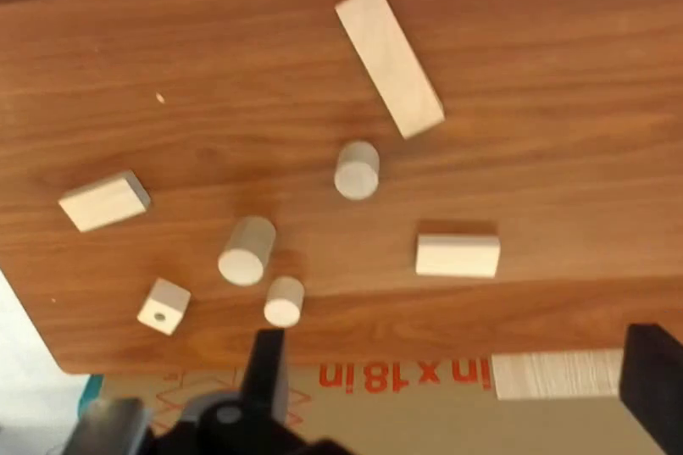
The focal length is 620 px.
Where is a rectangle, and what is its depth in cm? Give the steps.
Position in the image: (365, 14)
Edges: (368, 72), (411, 50)
Size in pixels = √((411 − 368)² + (72 − 50)²) = 48 px
Actual size ≈ 2.9 cm
Distance from the camera = focal length × actual size / size in pixels = 620 × 2.9 / 48 = 37.5 cm
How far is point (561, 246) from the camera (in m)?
0.473
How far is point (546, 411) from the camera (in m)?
0.527
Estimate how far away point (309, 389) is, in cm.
57.7
